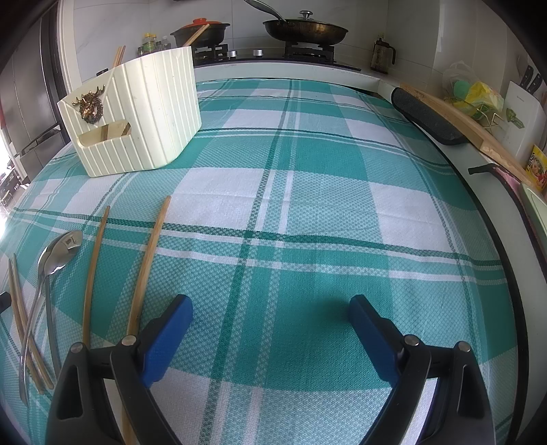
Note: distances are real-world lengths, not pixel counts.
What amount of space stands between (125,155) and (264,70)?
1.534ft

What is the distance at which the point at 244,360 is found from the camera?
0.095 meters

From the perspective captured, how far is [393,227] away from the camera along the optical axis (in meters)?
0.149

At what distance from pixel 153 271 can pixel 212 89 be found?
1.584 feet

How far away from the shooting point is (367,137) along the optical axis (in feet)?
0.811

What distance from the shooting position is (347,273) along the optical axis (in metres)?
0.125

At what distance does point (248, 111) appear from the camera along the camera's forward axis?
295 millimetres

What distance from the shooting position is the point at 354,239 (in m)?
0.141

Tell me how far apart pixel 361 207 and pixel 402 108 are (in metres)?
0.349

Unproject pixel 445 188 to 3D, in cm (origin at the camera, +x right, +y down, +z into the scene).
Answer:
(21.9, -6.1, 18.8)

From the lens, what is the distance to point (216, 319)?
109 mm

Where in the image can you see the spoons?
[58, 253]

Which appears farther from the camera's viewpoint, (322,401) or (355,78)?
(355,78)

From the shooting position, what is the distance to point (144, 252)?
135 mm

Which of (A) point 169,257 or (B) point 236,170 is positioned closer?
(A) point 169,257

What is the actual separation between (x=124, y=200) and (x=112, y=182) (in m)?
0.050

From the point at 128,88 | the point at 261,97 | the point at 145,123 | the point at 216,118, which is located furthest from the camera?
the point at 261,97

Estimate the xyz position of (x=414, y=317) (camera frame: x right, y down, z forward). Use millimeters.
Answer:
(93, 51, 104)
